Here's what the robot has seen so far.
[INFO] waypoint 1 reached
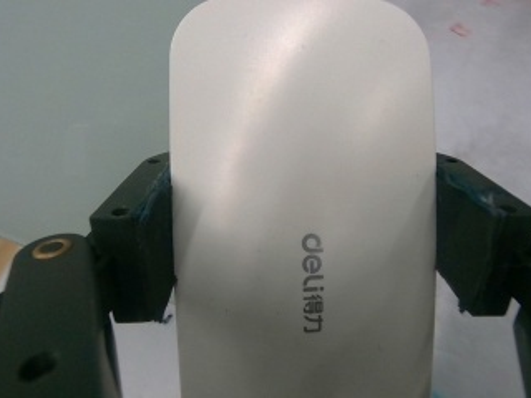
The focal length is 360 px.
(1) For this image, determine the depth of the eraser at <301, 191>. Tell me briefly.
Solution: Around 82 mm.
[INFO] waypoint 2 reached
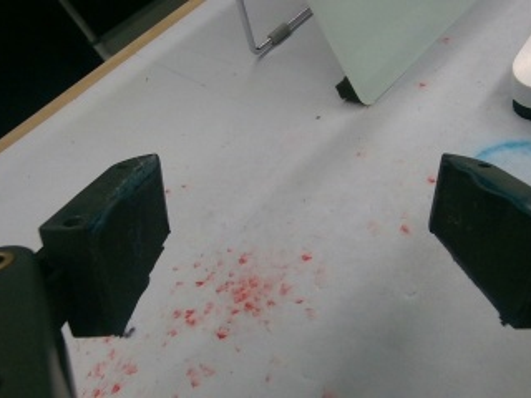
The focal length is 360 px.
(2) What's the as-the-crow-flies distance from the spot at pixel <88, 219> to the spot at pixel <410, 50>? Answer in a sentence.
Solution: It's about 214 mm.
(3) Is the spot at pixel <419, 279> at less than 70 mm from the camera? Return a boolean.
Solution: false
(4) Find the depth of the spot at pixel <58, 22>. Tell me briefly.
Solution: Depth: 1418 mm.
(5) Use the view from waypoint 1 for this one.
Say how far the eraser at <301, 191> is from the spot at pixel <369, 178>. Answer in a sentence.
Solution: I get 16 mm.
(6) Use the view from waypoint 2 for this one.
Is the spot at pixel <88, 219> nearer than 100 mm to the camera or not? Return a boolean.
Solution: true
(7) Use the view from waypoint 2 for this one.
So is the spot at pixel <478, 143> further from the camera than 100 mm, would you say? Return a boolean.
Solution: true
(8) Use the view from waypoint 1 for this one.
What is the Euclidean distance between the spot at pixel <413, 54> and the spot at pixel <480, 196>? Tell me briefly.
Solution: approx 38 mm
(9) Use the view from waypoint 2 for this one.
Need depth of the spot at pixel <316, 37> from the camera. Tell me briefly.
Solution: Roughly 282 mm.
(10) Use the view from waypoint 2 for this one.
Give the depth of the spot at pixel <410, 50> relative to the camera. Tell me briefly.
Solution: Looks like 217 mm.
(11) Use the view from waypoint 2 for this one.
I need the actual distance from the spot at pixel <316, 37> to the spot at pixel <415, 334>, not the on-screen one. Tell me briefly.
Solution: Straight line: 235 mm.
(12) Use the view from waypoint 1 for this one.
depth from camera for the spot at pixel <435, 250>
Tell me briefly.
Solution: 89 mm.
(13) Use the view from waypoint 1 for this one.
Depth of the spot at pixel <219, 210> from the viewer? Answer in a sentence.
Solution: It's about 83 mm away.
